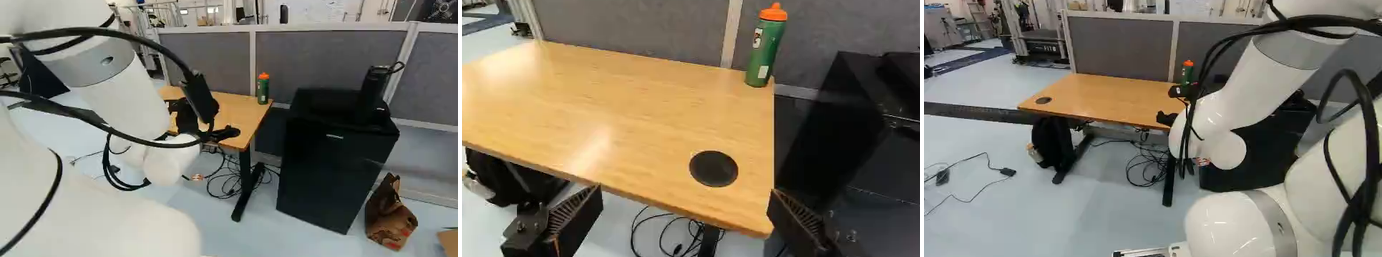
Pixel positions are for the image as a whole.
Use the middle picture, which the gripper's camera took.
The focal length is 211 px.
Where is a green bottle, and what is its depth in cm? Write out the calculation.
Pixel: (765, 50)
Edge pixels: (753, 41), (779, 47)
Size in pixels = √((779 − 753)² + (47 − 41)²) = 27 px
Physical size ≈ 7.4 cm
Depth = focal length × physical size ÷ size in pixels = 211 × 7.4 ÷ 27 = 57.8 cm
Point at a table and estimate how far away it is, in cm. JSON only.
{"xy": [632, 131], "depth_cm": 49.5}
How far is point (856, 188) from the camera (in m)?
0.446
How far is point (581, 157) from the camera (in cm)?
42.2
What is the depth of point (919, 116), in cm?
37.1
